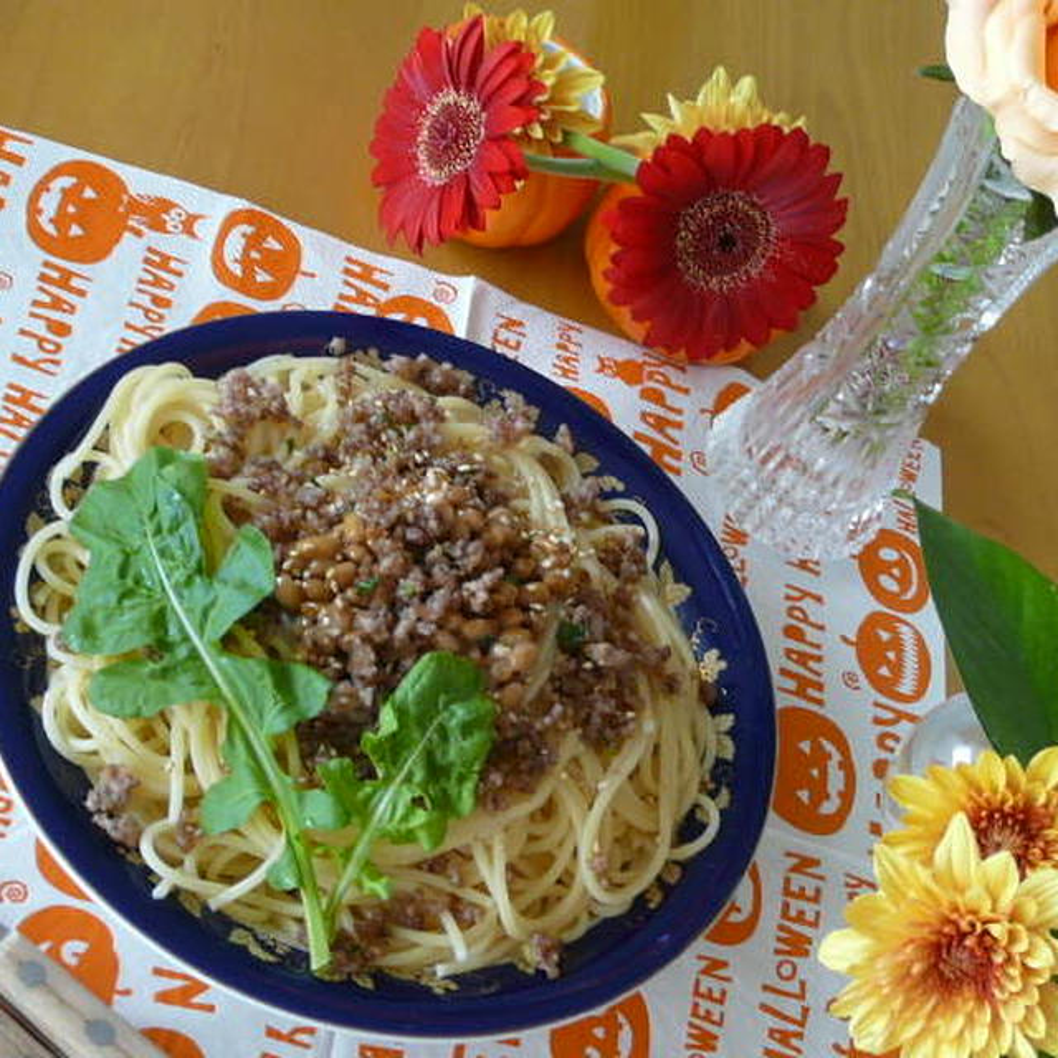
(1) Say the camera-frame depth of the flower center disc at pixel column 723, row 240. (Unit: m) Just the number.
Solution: 0.695
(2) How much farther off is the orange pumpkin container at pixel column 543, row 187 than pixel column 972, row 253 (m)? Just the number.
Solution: 0.114
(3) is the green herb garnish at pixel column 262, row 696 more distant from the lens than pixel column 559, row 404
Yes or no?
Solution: no
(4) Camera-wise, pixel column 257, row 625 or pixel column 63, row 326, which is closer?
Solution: pixel column 257, row 625
